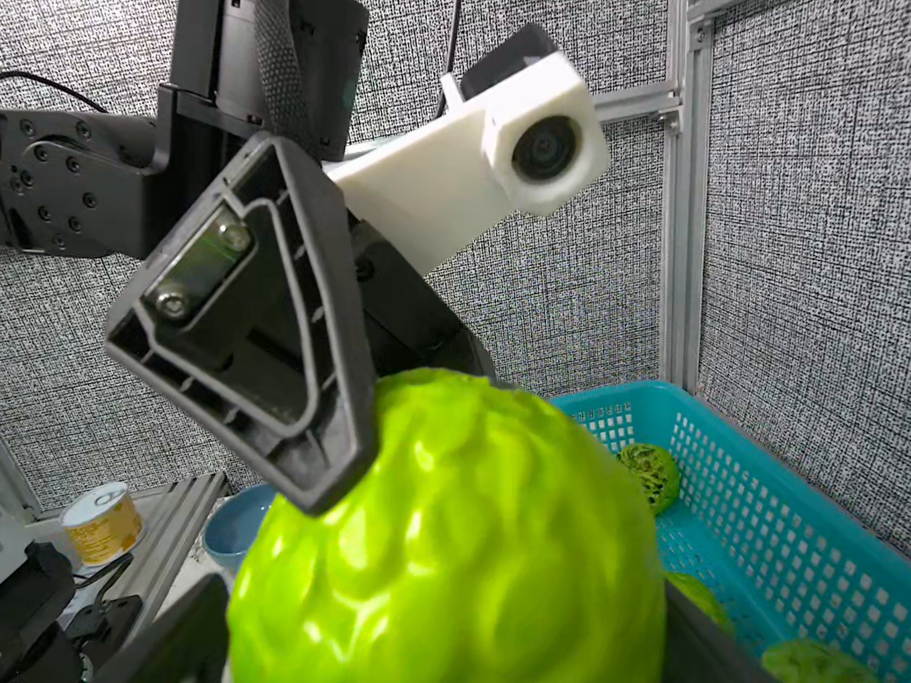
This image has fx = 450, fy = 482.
Prompt: fingertips to the teal basket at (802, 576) under 80 cm? (Y/N)
Response: Y

